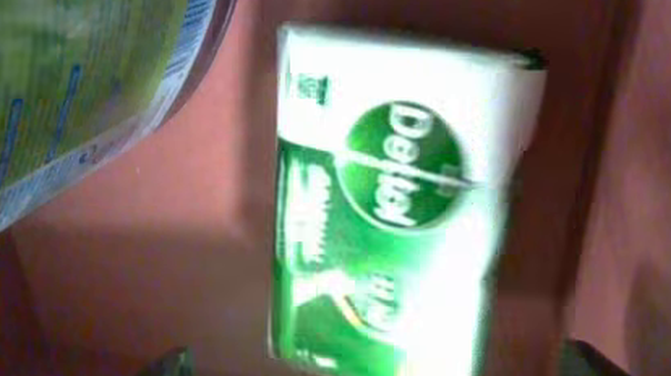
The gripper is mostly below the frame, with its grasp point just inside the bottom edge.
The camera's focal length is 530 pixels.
Q1. Give me the range from the camera to the yellow-green label at (13, 72).
A1. Its depth is about 74 millimeters.

Q2. To grab the yellow-green label at (13, 72), do I steer left or right?
A2. Left, judging by the image.

Q3. In the wrist view, how should the gripper be shifted to sit in line with the packet at (393, 217)?
A3. 7 millimeters right and 13 millimeters up, roughly.

Q4. Going by the picture from the wrist, should the gripper shift up or shift down to point at the yellow-green label at (13, 72)?
A4. In the picture, up.

Q5. How far ahead, along the approach direction, is the packet at (393, 217) from the gripper fingers?
A5. 36 millimeters more.

